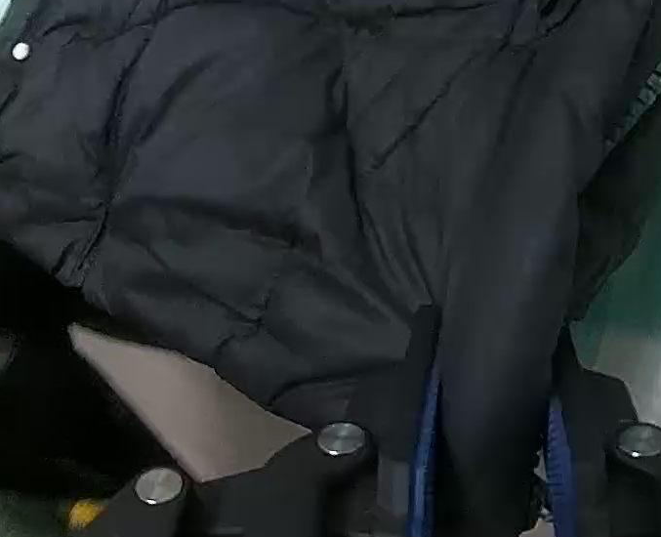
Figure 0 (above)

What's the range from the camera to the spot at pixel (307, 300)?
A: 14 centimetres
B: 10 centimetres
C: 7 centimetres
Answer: A: 14 centimetres
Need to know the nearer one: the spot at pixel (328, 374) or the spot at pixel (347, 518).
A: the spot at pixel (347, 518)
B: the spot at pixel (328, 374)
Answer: A: the spot at pixel (347, 518)
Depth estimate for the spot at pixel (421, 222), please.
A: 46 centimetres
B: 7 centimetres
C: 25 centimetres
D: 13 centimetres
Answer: D: 13 centimetres
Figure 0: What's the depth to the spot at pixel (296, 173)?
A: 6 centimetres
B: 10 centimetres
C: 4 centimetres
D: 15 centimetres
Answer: D: 15 centimetres
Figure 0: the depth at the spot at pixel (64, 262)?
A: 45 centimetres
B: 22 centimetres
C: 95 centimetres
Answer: B: 22 centimetres
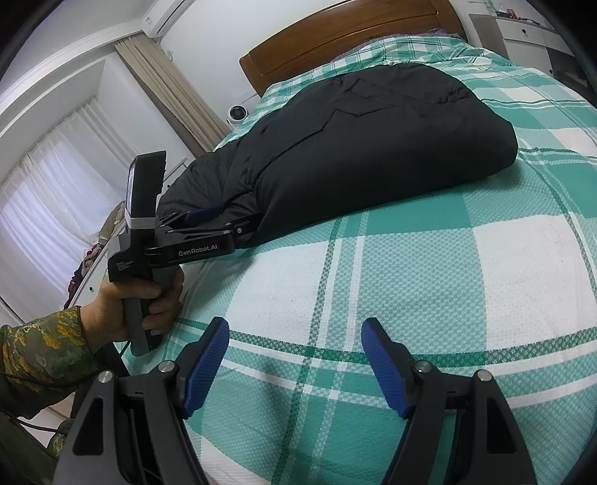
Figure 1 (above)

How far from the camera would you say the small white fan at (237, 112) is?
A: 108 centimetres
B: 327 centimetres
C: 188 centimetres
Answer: C: 188 centimetres
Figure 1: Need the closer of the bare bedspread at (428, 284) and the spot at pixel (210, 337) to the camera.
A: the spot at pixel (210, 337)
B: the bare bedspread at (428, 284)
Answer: A: the spot at pixel (210, 337)
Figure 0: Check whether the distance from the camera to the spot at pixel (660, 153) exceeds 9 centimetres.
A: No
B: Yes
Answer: B: Yes
